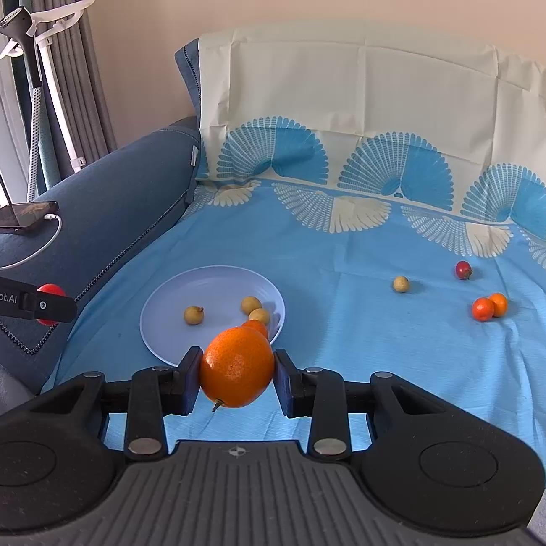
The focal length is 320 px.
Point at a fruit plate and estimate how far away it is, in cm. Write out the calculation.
Position in the image: (217, 289)
Edges: (139, 328), (280, 294)
Apparent size = sqrt((280 - 139)^2 + (328 - 294)^2) = 145 px
Physical size: about 19.5 cm
Distance from the camera = focal length * physical size / apparent size = 320 * 19.5 / 145 = 43.0 cm
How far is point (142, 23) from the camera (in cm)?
69.9
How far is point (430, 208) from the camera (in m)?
0.582
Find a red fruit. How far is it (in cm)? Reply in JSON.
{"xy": [464, 270], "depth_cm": 41.8}
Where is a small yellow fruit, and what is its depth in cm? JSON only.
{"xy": [194, 315], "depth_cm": 41.2}
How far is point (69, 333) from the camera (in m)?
0.425
